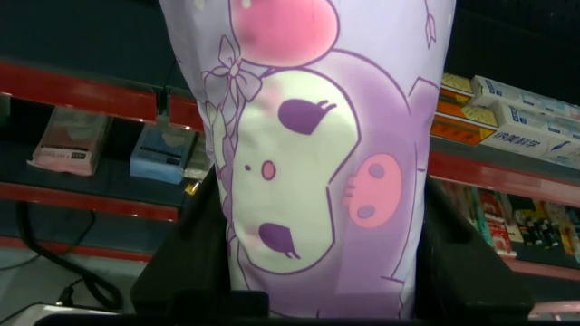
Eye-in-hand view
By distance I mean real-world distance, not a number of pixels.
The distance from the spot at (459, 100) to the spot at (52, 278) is 127 cm.
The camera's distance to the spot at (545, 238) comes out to 89 cm.
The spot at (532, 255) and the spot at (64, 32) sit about 118 cm from each other.
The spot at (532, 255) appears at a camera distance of 86 cm.
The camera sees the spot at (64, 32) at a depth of 34 cm.
